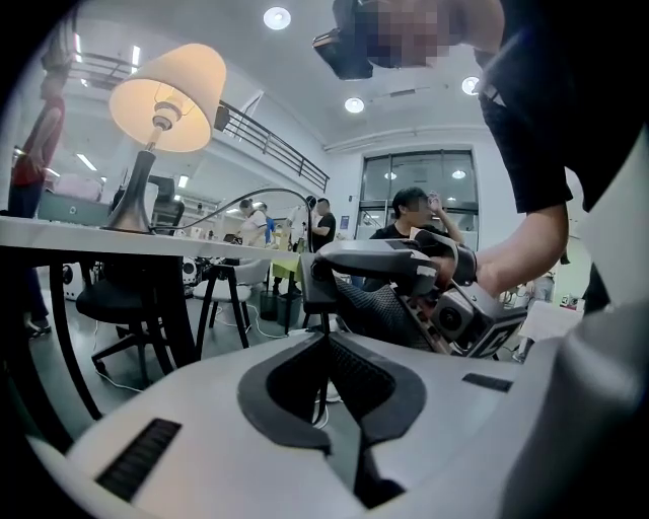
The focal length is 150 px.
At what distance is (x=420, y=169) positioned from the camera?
151.30 inches

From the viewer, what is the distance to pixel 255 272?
87.0cm

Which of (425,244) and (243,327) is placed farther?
(243,327)

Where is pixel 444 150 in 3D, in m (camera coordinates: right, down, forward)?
(3.638, -3.323, 3.368)

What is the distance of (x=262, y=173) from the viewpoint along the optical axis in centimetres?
311.4

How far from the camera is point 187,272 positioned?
5.841 ft

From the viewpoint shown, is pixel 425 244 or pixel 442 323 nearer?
pixel 442 323

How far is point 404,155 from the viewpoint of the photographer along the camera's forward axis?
4.097 m

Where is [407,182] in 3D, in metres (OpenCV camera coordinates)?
(2.500, -2.336, 4.065)

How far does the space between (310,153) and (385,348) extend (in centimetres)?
561.4

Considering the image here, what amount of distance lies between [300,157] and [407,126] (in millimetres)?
3380

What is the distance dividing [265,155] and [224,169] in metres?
0.997

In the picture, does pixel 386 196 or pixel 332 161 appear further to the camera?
pixel 332 161

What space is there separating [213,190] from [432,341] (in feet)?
17.312

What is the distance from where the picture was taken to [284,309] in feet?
4.617

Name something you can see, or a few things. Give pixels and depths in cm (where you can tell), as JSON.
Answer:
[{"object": "black inline switch", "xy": [316, 282], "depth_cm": 11.8}, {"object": "cord", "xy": [274, 190]}, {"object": "lamp", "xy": [167, 86]}, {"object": "tabletop", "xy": [122, 242]}]

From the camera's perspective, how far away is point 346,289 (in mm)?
148

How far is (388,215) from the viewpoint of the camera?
170.60 inches
